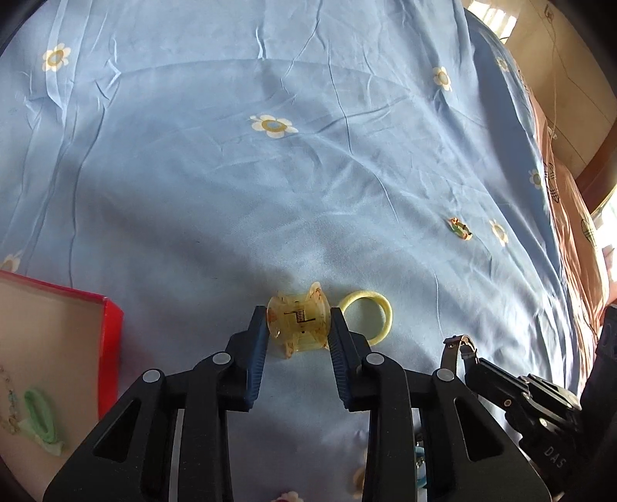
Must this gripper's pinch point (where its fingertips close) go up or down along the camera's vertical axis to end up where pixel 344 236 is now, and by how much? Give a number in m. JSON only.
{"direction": "up", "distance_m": 0.047}

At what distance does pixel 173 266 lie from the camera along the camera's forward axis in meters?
0.14

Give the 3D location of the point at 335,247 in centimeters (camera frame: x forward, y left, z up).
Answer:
(15.5, -2.5, 0.4)

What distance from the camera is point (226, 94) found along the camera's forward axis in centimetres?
21.7

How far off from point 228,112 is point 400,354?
0.27 metres

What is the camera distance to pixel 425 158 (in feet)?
0.89

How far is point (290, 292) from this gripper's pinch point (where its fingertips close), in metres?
0.02

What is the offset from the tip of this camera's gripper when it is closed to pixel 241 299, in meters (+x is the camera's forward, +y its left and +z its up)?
(0.007, 0.033, 0.008)

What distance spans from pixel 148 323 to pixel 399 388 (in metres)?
0.14

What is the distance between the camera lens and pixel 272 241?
150 millimetres

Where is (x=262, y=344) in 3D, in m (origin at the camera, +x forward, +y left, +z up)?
(0.095, 0.015, -0.038)

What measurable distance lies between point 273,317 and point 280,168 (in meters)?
0.12

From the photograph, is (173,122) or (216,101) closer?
(173,122)

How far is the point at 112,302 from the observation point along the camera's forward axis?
99 mm

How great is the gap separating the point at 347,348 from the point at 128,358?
12.3 centimetres

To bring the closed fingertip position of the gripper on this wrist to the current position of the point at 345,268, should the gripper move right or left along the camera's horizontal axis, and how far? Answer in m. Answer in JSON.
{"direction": "right", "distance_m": 0.032}

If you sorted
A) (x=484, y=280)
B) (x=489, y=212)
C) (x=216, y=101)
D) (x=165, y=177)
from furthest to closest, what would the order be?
(x=489, y=212)
(x=216, y=101)
(x=484, y=280)
(x=165, y=177)

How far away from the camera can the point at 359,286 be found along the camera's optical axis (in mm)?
151

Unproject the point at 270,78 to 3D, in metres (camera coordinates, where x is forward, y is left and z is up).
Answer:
(0.228, 0.033, 0.209)

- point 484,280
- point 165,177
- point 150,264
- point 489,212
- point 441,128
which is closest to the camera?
point 150,264

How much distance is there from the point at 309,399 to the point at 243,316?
2.45 inches

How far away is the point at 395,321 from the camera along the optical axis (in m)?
0.15

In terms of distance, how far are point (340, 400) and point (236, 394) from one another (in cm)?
8.2

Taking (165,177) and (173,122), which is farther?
(173,122)

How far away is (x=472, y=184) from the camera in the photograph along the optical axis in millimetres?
300

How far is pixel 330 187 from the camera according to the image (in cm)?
19.1

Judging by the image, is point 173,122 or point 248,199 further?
point 173,122
